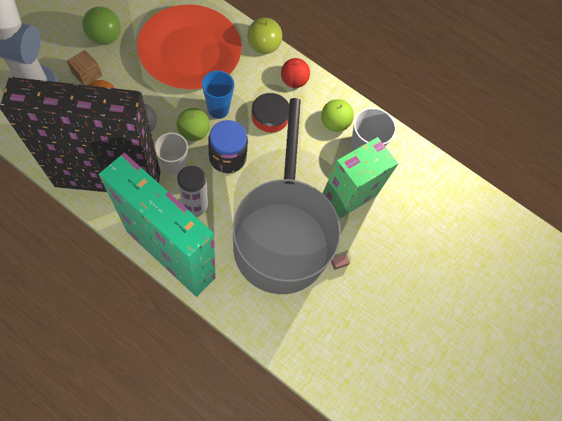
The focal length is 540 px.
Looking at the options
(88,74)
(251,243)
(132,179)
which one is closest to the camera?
(132,179)

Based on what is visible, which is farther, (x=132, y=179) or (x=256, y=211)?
(x=256, y=211)

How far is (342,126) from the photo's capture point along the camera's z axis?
1175 mm

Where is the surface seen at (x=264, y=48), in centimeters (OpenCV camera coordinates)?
(-3.7, -36.7, 123.0)

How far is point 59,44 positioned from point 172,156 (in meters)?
0.385

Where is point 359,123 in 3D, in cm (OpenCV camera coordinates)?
(16.9, -18.8, 116.8)

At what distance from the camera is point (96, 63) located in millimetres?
1165

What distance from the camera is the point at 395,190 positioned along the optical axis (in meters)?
1.178

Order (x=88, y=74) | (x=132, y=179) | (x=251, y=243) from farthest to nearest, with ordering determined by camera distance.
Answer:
1. (x=88, y=74)
2. (x=251, y=243)
3. (x=132, y=179)

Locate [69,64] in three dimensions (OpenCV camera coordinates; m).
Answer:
(-0.455, -0.314, 1.164)

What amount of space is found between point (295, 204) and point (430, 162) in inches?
13.08

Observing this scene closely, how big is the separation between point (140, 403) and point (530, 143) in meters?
1.864

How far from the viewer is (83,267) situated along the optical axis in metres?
1.930

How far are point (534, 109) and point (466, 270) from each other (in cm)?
156.5

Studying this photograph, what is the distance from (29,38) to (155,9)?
36.5 centimetres

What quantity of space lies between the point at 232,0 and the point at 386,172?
1715 millimetres

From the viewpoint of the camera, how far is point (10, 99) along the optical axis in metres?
0.833

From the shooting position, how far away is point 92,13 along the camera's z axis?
1.178 meters

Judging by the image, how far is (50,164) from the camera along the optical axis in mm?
1002

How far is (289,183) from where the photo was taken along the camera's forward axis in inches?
40.98

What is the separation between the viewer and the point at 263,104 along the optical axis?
3.884 ft

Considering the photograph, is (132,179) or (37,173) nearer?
(132,179)
